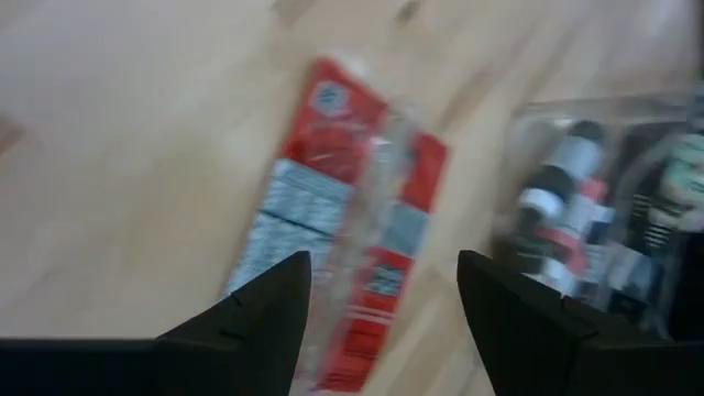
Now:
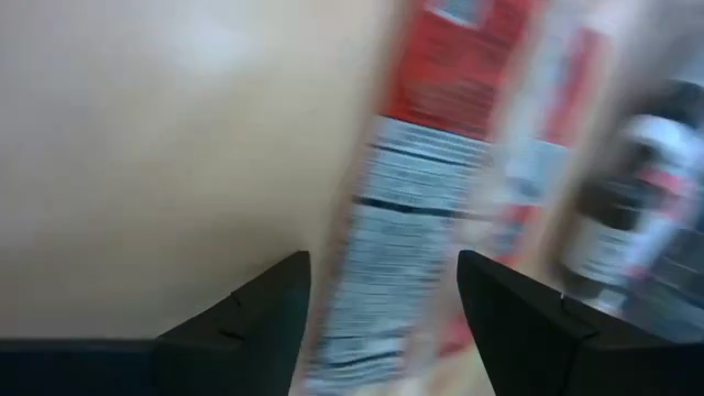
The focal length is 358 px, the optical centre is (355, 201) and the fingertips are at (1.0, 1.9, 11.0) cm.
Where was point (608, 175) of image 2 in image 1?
[511, 231]
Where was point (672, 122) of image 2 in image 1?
[550, 193]
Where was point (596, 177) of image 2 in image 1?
[502, 233]
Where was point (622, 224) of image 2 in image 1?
[530, 269]
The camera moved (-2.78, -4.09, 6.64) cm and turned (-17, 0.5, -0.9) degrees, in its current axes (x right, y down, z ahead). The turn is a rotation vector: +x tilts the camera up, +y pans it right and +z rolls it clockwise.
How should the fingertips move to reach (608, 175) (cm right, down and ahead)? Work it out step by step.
Match in image 1: (511, 231)
Lens distortion: small
With the camera's turn undone = (511, 231) rotated by (17, -0.5, 0.9) degrees = (510, 126)
Shift in x = 510 - 608 = -98 px
Pixels from centre = 510 - 355 = 155 px
Depth = (focal length · move right - pixels from centre · move ahead) / shift = (358 · (-2.78) - 155 · 6.64) / (-98) = (-995.24 - 1029.2) / (-98) = -2024.44 / (-98) = 20.7 cm
Right of the camera ≈ 14.9 cm
Down from the camera ≈ -1.5 cm
From the fingertips = (right, down, depth) - fingertips = (14.9, -1.5, 20.7) - (1.0, 1.9, 11.0) = (13.9, -3.4, 9.7) cm
Would the fingertips close on that exact spot? no
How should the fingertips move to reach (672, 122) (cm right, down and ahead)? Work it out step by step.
Match in image 1: (550, 193)
Lens distortion: small
With the camera's turn undone = (550, 193) rotated by (17, -0.5, 0.9) degrees = (557, 86)
Shift in x = 557 - 672 = -115 px
Pixels from centre = 557 - 355 = 202 px
Depth = (focal length · move right - pixels from centre · move ahead) / shift = (358 · (-2.78) - 202 · 6.64) / (-115) = (-995.24 - 1341.28) / (-115) = -2336.52 / (-115) = 20.3 cm
Right of the camera ≈ 18.3 cm
Down from the camera ≈ -4.5 cm
From the fingertips = (right, down, depth) - fingertips = (18.3, -4.5, 20.3) - (1.0, 1.9, 11.0) = (17.3, -6.4, 9.3) cm
Would the fingertips close on that exact spot? no
